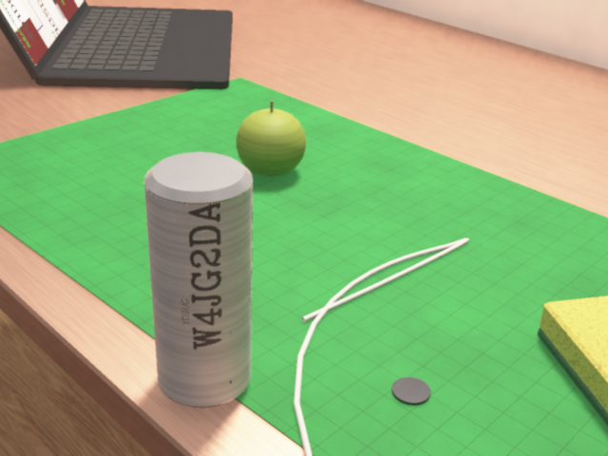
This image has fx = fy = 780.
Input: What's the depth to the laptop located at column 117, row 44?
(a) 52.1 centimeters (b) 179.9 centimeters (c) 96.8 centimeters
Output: c
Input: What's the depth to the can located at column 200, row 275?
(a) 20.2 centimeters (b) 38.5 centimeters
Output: b
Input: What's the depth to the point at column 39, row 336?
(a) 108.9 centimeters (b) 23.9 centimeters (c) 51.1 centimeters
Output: c
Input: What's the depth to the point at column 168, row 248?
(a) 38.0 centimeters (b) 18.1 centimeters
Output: a
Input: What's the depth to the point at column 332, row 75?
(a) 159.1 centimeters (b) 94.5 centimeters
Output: b
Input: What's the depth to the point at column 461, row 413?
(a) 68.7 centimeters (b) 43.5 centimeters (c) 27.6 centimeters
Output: b
